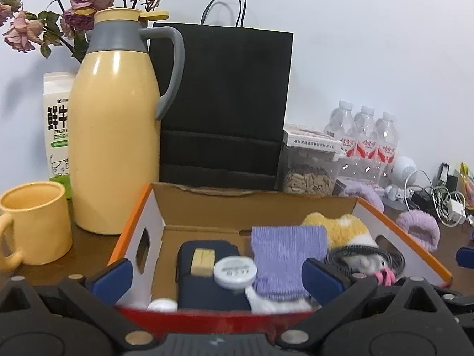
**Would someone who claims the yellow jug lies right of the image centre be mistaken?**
Yes

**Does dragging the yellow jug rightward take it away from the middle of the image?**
No

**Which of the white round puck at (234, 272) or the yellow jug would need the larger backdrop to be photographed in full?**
The yellow jug

